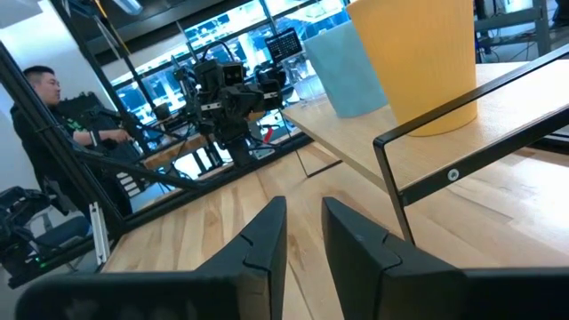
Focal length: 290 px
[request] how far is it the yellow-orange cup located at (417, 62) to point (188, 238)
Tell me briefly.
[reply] About 51.6 cm, straight-line.
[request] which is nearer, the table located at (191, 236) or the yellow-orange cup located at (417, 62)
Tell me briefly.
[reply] Closer: the yellow-orange cup
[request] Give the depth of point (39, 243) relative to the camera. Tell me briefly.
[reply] Approximately 74.5 cm.
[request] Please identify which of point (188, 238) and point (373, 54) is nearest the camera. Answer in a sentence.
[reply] Point (373, 54) is closer.
